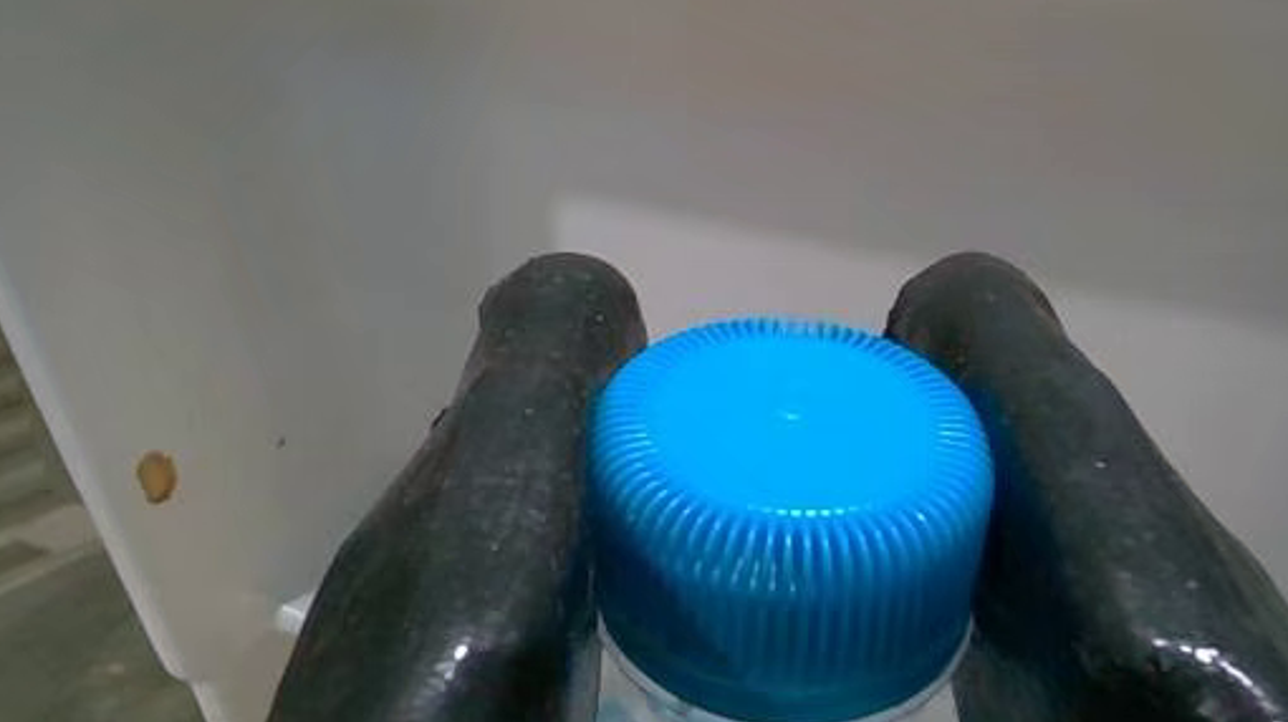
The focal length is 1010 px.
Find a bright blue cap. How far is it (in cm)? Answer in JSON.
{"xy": [791, 470], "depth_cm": 6.6}
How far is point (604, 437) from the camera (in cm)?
7.1
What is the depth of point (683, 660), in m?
0.067
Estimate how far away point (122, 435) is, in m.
0.223
